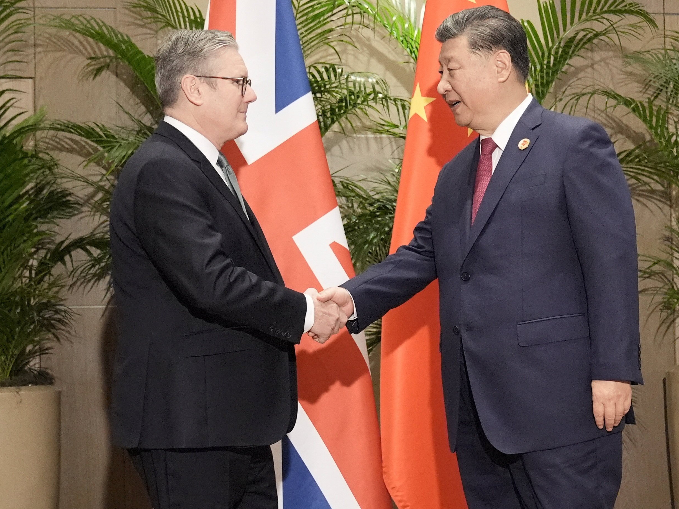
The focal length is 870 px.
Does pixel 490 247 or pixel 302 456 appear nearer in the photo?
pixel 490 247

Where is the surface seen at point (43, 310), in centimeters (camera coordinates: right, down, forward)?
(-111, 21, 328)

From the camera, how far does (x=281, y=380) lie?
2090mm

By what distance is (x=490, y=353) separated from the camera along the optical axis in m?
2.07

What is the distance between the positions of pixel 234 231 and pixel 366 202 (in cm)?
144

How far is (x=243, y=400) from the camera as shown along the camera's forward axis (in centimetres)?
197

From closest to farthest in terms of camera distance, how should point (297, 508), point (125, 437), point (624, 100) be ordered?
point (125, 437)
point (297, 508)
point (624, 100)

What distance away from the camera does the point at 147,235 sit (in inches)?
77.6

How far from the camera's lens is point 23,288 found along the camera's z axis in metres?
3.16

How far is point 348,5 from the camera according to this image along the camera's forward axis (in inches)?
139

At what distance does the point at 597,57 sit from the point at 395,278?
185 centimetres

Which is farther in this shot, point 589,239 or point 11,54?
point 11,54

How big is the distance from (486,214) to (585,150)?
0.92 ft

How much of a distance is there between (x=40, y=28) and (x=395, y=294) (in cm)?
207

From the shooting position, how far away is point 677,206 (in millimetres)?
3818

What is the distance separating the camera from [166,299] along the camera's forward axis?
1.99 m

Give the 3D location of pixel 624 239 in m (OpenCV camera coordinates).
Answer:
(0.66, -0.03, 1.99)

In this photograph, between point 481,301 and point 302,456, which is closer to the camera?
point 481,301

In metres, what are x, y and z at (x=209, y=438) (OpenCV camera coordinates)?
(-0.29, 0.41, 1.92)

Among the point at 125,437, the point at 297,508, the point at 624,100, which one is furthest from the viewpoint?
the point at 624,100

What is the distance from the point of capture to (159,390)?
1.93 metres

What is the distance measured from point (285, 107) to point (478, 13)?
0.81 m

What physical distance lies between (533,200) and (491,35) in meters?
0.50
